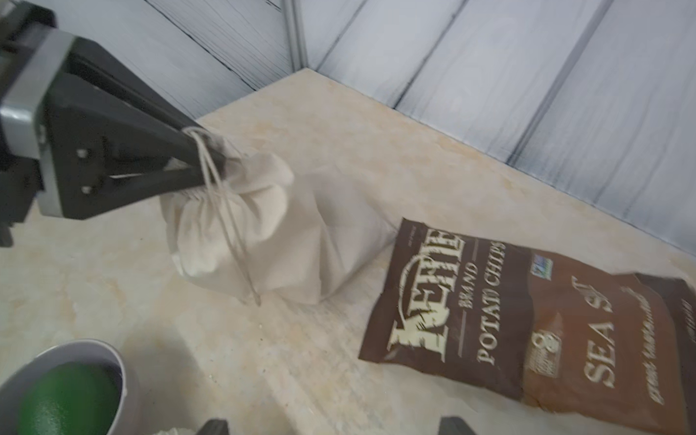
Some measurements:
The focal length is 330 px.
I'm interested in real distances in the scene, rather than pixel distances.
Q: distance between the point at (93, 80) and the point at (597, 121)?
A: 50.3cm
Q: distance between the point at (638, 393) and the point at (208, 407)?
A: 33.8cm
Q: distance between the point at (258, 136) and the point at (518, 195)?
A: 40.0cm
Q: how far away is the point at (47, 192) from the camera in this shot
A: 14.2cm
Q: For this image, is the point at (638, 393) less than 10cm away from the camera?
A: Nope
